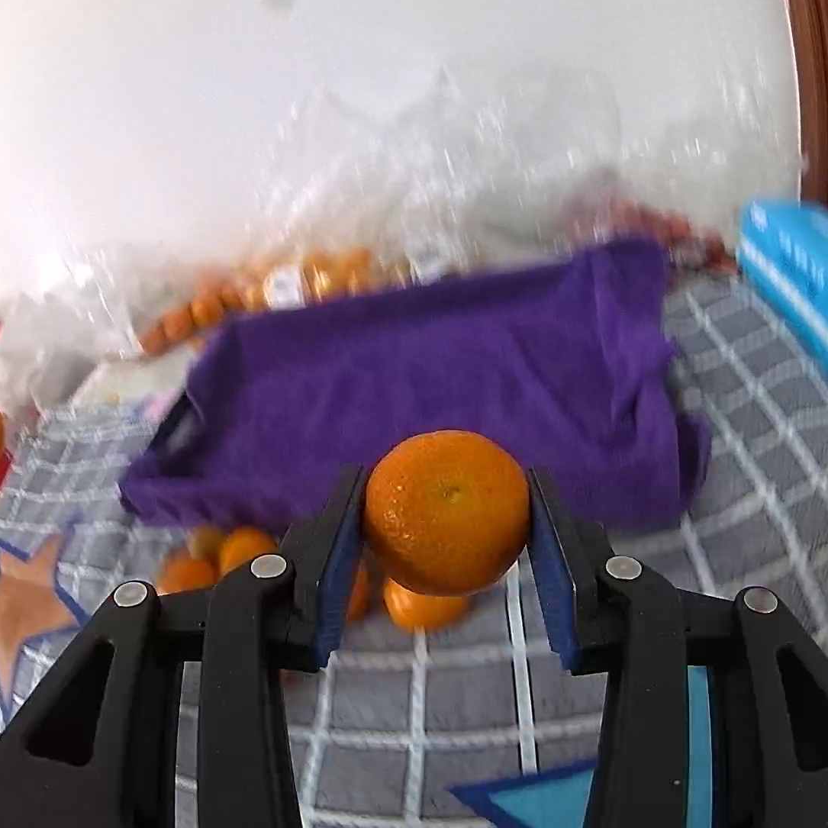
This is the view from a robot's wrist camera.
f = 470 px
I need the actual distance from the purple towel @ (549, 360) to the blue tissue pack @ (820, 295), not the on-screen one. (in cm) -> Around 18.6 centimetres, point to point.
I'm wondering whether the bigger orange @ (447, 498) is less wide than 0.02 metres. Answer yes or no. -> no
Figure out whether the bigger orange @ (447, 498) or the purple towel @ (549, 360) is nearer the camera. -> The bigger orange is nearer.
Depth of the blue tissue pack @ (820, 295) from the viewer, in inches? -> Roughly 8.7 inches from the viewpoint.
